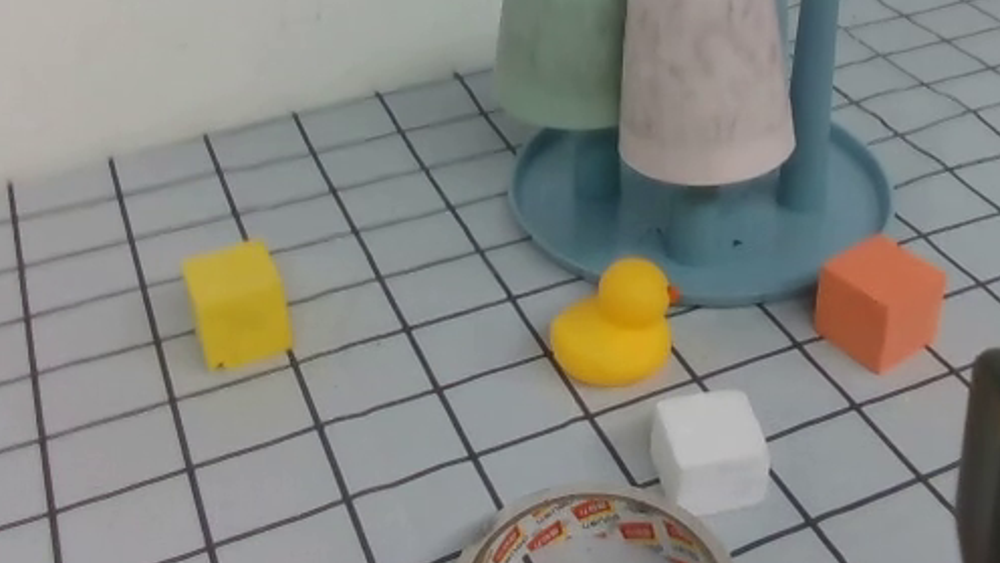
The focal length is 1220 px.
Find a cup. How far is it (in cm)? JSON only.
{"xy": [702, 57], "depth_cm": 48.7}
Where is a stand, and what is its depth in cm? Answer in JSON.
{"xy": [553, 204], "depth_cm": 61.3}
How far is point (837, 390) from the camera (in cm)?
49.5
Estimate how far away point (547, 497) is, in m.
0.424
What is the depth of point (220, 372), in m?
0.507
